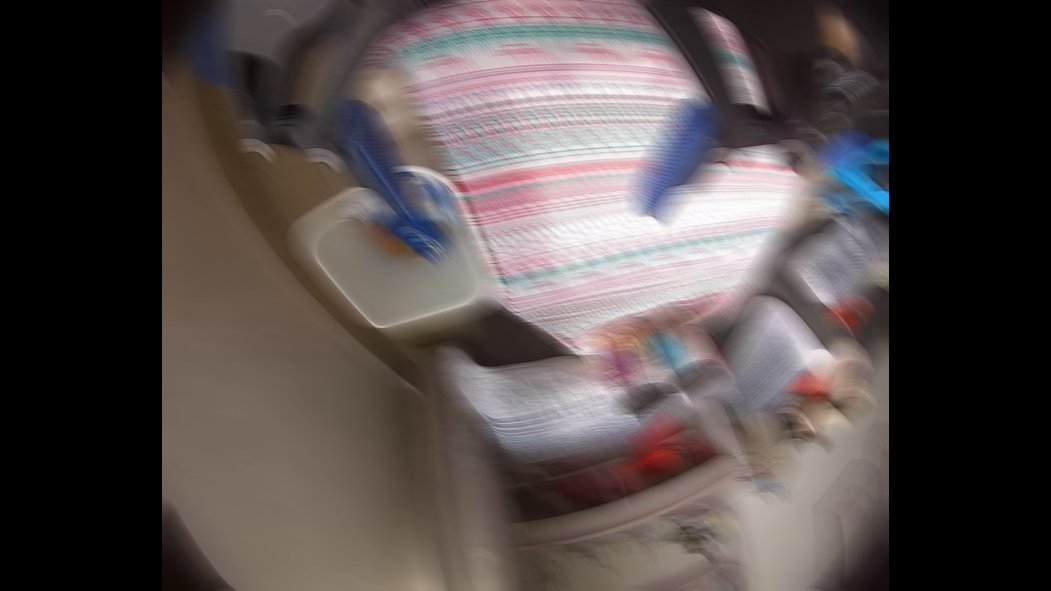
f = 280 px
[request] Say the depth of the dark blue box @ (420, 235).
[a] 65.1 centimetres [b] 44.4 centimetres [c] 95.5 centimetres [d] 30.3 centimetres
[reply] [b]
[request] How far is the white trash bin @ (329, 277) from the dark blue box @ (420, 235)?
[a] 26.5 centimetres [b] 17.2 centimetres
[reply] [b]
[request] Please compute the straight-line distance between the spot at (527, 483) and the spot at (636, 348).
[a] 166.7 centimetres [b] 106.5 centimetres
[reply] [b]
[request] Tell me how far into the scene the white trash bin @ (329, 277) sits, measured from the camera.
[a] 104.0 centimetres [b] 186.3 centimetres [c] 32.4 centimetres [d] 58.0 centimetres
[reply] [c]
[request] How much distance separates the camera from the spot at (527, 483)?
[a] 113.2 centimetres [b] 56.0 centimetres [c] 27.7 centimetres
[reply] [a]
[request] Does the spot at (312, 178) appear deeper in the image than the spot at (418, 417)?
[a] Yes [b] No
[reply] [b]
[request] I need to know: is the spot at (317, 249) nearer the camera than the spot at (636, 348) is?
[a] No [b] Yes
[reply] [b]
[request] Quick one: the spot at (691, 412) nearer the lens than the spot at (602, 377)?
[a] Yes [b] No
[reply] [b]
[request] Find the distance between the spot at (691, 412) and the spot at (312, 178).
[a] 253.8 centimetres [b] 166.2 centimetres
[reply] [b]
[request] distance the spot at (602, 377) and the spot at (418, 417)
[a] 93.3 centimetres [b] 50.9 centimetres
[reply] [b]
